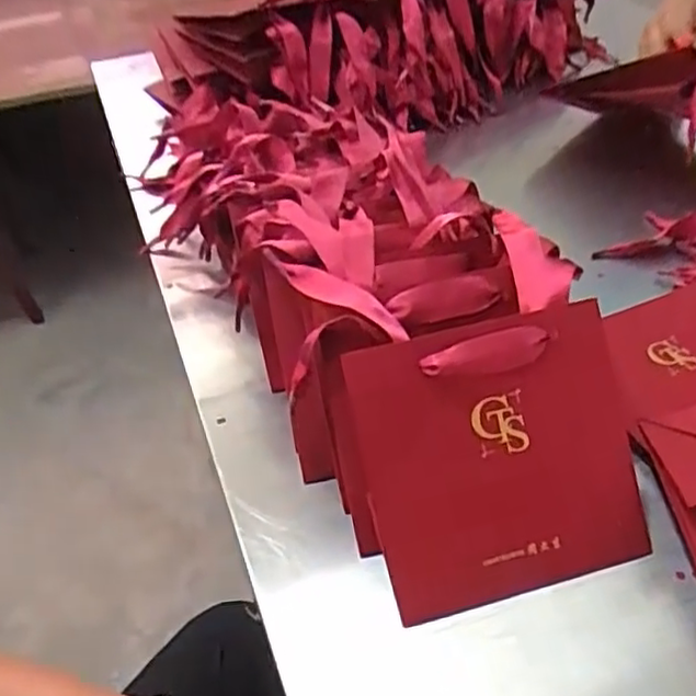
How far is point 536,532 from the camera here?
36.4cm

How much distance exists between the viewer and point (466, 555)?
1.177 ft

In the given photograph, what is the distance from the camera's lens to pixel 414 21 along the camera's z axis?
2.571 feet

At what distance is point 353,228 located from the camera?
429 mm

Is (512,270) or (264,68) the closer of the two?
(512,270)

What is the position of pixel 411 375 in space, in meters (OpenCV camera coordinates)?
(0.031, 0.014, 0.356)

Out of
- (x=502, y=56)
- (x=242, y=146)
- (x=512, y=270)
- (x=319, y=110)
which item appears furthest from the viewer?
(x=502, y=56)

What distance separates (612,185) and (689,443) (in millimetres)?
496

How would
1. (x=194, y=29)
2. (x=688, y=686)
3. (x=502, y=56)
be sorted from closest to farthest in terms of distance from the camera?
(x=688, y=686)
(x=194, y=29)
(x=502, y=56)

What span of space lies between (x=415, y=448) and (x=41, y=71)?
1.96 m

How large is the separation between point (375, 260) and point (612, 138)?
47.2 cm

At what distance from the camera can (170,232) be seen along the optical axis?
2.023ft

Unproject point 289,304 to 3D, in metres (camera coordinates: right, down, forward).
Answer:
(-0.034, -0.025, 0.422)

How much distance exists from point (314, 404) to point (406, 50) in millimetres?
513

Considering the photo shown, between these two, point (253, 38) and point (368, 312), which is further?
point (253, 38)

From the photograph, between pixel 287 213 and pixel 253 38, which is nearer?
pixel 287 213

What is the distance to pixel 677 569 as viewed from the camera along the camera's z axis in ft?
1.22

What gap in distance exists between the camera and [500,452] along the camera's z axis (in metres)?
0.36

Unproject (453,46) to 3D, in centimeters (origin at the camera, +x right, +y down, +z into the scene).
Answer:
(11.4, -32.4, 81.2)

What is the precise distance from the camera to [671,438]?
15.23 inches

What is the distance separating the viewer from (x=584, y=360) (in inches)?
15.03

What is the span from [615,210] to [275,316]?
20.91 inches
